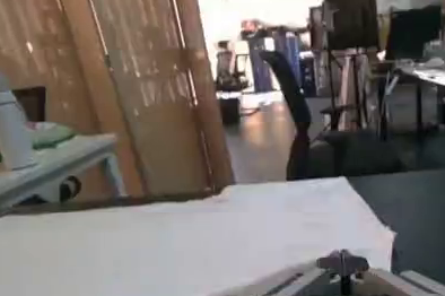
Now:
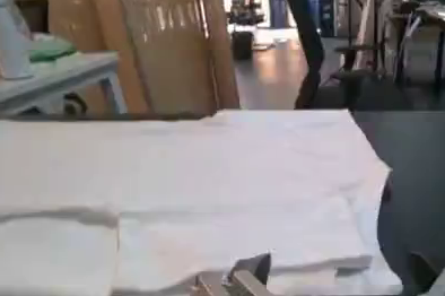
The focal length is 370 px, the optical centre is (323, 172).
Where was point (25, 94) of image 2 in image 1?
[27, 183]
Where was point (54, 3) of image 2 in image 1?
[50, 90]
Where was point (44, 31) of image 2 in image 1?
[43, 118]
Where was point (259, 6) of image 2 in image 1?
[243, 73]
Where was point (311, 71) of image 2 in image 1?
[299, 134]
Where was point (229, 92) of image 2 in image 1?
[221, 159]
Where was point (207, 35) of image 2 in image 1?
[196, 106]
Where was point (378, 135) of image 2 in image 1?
[375, 199]
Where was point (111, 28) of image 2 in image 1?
[104, 107]
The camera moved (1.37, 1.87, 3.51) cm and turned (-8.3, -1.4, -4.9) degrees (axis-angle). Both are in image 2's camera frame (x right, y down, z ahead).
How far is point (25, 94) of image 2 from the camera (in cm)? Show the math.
Match in image 1: (27, 183)
Lens distortion: too large to triangulate
Depth ≈ 86.9 cm
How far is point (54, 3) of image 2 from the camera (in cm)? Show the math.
Match in image 1: (50, 90)
Lens distortion: too large to triangulate
Depth ≈ 213.2 cm
